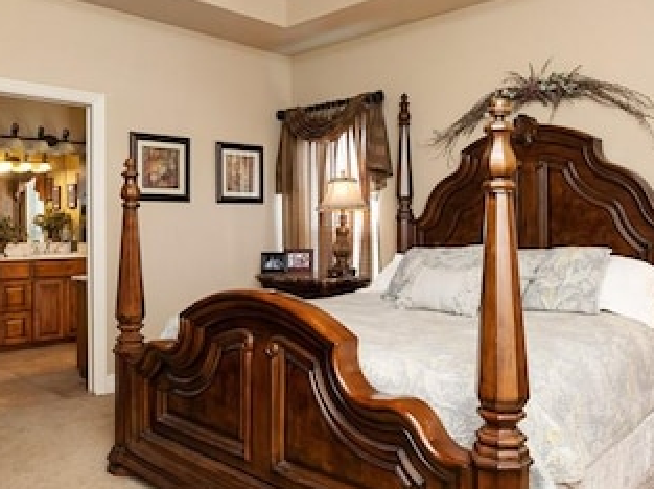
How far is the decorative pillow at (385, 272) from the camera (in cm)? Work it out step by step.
Edges: (398, 253), (374, 292)
Real size ≈ 29.3 cm
Size in pixels = √((398 - 374)² + (292 - 253)²) = 46 px
Focal length ≈ 660 px
Depth = focal length × real size / size in pixels = 660 × 29.3 / 46 = 420.4 cm
